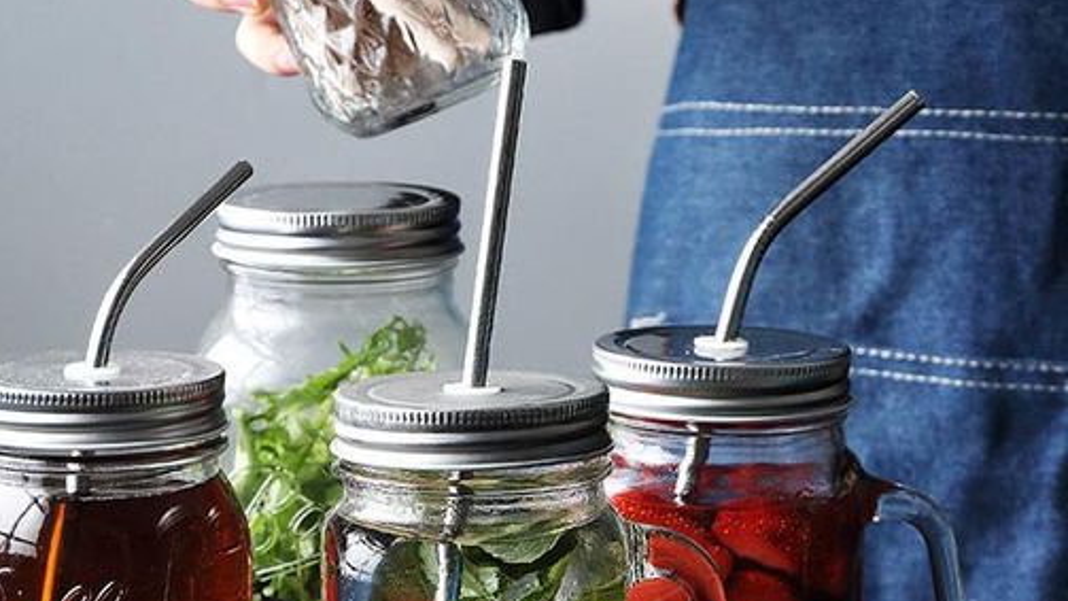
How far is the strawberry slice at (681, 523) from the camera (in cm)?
108.4
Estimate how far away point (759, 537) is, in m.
1.08
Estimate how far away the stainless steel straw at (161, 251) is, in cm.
108.9
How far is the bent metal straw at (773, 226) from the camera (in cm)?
109.8
